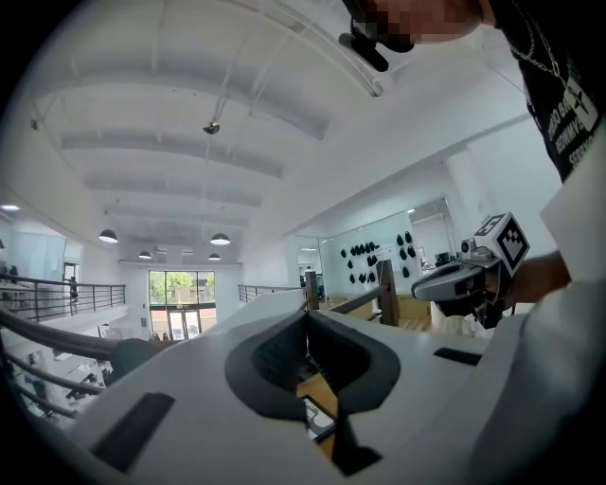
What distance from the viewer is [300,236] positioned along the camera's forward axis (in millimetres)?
4072

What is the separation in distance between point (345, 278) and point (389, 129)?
3.637m

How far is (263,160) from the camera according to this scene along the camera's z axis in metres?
2.872

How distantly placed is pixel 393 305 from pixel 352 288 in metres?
2.572

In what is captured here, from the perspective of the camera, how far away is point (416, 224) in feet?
17.329

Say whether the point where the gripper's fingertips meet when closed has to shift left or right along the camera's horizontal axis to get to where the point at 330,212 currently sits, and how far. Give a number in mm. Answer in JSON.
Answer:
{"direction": "right", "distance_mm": 444}

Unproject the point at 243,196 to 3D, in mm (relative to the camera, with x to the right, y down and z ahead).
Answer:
(-1798, -1359, 4034)

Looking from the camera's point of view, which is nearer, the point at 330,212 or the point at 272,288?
the point at 330,212

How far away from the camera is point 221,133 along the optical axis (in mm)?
1976

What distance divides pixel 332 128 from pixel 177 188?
12.910 feet

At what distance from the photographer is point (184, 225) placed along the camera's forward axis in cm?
444.3

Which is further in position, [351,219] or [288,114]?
[351,219]

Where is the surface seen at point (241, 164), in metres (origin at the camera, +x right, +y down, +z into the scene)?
(-1.326, -1.667, 2.732)

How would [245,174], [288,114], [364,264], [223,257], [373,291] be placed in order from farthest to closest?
[223,257]
[364,264]
[245,174]
[288,114]
[373,291]

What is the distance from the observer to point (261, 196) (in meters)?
4.212

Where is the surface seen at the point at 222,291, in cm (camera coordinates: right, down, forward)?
(-375.7, 230.5, 590.3)

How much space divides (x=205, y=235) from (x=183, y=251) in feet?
3.659

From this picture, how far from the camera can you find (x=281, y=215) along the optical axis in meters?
3.263

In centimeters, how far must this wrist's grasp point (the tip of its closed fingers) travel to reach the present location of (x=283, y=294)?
226.6

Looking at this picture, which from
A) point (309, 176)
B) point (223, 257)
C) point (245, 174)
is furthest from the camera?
point (223, 257)

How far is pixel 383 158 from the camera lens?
56.83 inches

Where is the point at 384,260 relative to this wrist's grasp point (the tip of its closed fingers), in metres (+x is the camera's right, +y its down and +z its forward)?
(0.883, 0.160, 1.326)

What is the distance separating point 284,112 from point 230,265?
6115mm

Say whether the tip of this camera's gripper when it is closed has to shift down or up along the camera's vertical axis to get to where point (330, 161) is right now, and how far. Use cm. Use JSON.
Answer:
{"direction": "up", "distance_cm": 134.0}

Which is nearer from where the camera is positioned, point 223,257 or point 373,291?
point 373,291

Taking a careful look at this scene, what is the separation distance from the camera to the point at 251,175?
10.588 feet

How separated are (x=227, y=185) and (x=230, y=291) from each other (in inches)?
194.06
